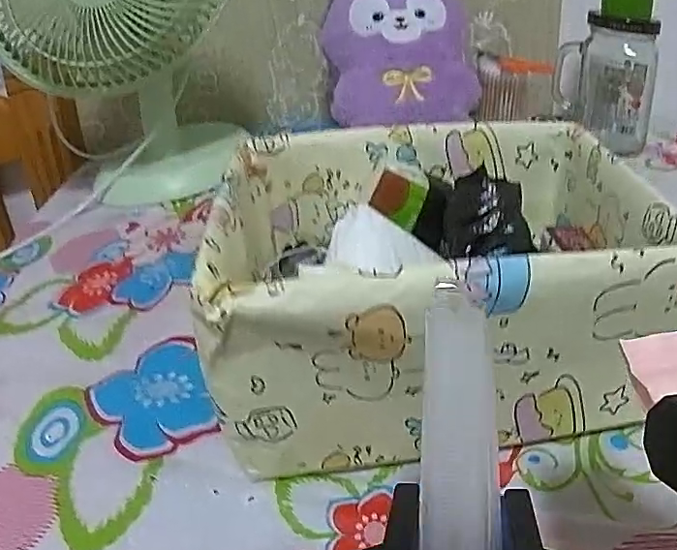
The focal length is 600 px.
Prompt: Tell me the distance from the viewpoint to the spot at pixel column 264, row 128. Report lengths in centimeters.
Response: 66.4 centimeters

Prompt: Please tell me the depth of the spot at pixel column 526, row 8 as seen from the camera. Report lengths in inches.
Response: 23.5 inches

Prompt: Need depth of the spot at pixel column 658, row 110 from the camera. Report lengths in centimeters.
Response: 64.7 centimeters

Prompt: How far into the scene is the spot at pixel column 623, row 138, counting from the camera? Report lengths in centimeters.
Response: 52.4 centimeters

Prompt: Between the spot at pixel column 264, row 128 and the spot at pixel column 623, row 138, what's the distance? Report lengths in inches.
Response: 15.1 inches

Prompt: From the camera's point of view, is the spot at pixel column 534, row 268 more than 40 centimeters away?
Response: no

